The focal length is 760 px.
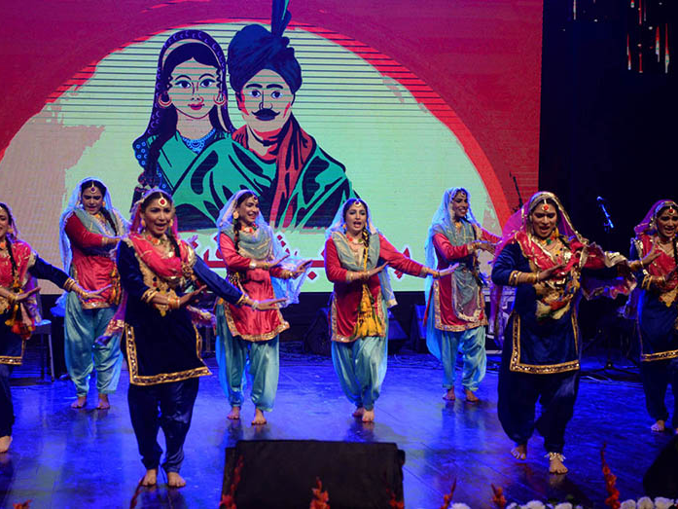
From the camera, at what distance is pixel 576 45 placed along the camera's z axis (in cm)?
870

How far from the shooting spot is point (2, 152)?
24.8ft

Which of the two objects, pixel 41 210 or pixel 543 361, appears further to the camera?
pixel 41 210

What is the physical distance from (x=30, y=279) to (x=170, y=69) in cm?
377

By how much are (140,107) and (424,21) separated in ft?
10.3

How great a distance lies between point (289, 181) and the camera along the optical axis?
8071mm

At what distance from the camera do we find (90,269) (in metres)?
5.74

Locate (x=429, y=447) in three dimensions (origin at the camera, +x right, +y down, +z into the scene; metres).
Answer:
(0.54, 1.15, 4.56)

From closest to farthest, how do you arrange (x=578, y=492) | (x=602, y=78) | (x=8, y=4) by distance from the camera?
(x=578, y=492)
(x=8, y=4)
(x=602, y=78)

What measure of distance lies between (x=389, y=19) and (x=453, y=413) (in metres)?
4.47

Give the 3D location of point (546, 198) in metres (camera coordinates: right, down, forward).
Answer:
(1.13, -0.31, 4.14)

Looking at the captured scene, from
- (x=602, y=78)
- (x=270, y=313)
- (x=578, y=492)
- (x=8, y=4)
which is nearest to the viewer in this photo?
(x=578, y=492)

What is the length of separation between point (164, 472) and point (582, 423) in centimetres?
286

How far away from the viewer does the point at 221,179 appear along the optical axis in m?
7.96

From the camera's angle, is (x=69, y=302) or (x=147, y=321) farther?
(x=69, y=302)

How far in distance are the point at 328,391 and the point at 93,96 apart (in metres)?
3.87

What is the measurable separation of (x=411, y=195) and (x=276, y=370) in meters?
3.47

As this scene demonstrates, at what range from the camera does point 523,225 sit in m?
4.26

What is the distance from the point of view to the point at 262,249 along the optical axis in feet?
17.2

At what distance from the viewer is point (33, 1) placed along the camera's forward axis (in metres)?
7.56

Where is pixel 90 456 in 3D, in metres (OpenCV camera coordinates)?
(-1.42, 1.16, 4.35)

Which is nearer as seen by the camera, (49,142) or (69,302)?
(69,302)

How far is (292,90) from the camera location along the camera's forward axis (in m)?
8.01
